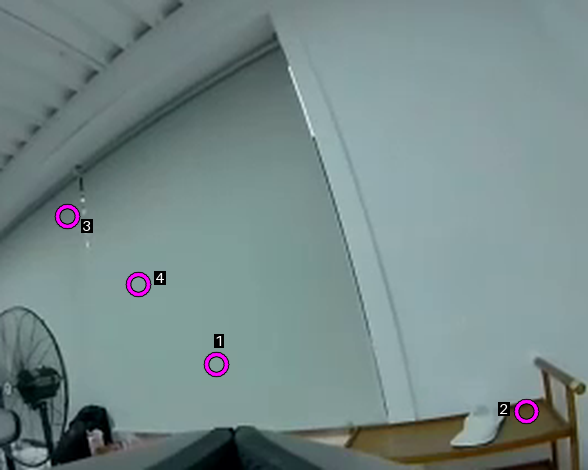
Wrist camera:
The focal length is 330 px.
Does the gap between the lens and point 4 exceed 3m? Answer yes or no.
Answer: no
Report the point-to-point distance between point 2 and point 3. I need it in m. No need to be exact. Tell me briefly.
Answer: 2.9m or so.
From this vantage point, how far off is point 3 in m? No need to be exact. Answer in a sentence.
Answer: That's 2.2m.
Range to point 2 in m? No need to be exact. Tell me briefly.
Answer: 0.9m, roughly.
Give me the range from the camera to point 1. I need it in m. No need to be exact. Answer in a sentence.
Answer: It's about 1.6m away.
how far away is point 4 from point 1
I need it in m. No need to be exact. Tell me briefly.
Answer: About 0.7m, straight-line.
